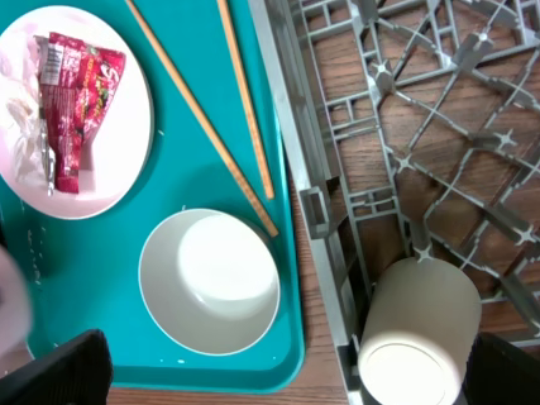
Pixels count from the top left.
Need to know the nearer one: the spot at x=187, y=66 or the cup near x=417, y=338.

the cup near x=417, y=338

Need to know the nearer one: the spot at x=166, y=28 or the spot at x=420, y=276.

the spot at x=420, y=276

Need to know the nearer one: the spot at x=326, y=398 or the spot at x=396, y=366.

the spot at x=396, y=366

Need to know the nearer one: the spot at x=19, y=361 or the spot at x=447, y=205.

the spot at x=447, y=205

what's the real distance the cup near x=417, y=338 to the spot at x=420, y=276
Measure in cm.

5.7 cm

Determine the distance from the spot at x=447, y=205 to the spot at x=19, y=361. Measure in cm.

47.6 cm

